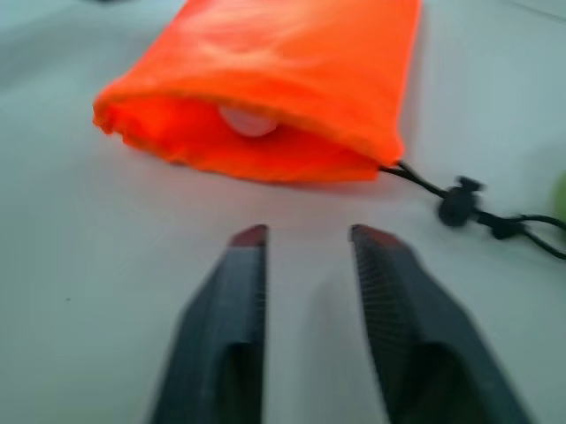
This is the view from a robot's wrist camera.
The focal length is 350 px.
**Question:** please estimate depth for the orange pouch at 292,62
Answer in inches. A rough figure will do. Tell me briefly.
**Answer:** Relative to the camera, the orange pouch at 292,62 sits at a depth of 6 in.

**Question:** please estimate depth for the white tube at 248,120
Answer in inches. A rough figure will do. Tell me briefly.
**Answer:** Relative to the camera, the white tube at 248,120 sits at a depth of 6 in.

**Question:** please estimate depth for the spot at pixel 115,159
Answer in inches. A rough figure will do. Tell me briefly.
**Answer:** Relative to the camera, the spot at pixel 115,159 sits at a depth of 6 in.

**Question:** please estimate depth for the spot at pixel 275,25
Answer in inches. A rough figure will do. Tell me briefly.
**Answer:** Relative to the camera, the spot at pixel 275,25 sits at a depth of 7 in.

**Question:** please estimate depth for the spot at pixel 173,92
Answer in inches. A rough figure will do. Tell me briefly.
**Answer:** Relative to the camera, the spot at pixel 173,92 sits at a depth of 5 in.

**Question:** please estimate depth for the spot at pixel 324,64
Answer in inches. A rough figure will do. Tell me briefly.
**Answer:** Relative to the camera, the spot at pixel 324,64 sits at a depth of 6 in.

